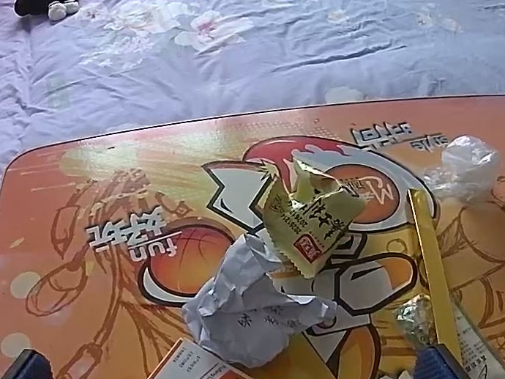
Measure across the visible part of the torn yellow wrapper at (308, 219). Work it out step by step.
True size ≈ 5.2 cm
Edge pixels: (267, 190), (338, 240)
Apparent size = √((338 - 267)² + (240 - 190)²) = 87 px
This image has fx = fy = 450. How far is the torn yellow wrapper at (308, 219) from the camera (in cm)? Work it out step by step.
Depth = focal length · true size / apparent size = 450 · 5.2 / 87 = 26.9 cm
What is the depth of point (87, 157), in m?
0.363
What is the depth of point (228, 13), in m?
1.046
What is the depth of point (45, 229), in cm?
31.3
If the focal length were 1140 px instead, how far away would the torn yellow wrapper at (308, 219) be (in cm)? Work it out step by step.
Depth = focal length · true size / apparent size = 1140 · 5.2 / 87 = 68.1 cm
